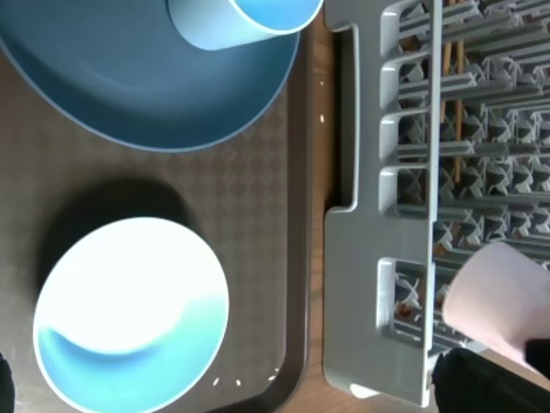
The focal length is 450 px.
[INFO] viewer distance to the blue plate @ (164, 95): 302 mm
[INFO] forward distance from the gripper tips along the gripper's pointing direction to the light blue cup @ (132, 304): 175 mm
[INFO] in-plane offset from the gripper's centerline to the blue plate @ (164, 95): 38 mm left, 12 mm up
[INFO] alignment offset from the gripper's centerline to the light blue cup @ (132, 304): 59 mm left, 115 mm down
